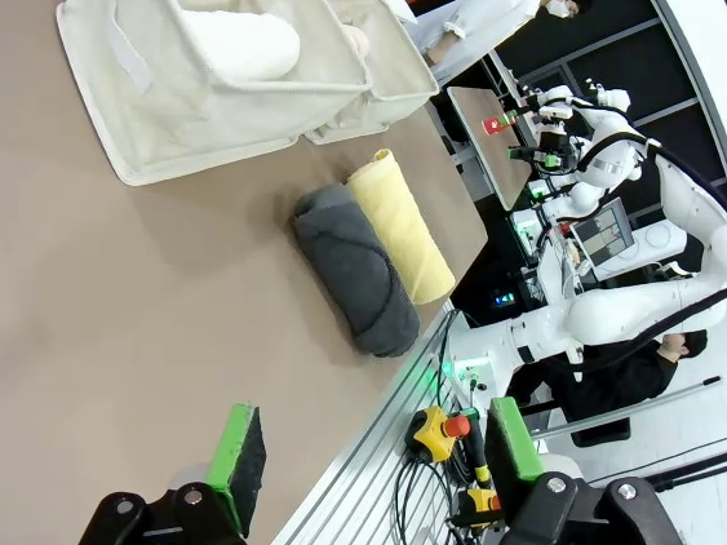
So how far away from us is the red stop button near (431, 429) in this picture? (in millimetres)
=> Looks like 798 millimetres.
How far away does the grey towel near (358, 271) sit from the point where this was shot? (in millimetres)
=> It's about 506 millimetres away.
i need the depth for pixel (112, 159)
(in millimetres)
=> Somewhere near 353 millimetres.
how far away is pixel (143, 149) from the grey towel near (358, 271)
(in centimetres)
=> It comes to 25.6 centimetres.
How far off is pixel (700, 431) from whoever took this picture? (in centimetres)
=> About 223.5 centimetres.
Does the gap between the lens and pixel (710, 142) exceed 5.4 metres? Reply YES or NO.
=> NO
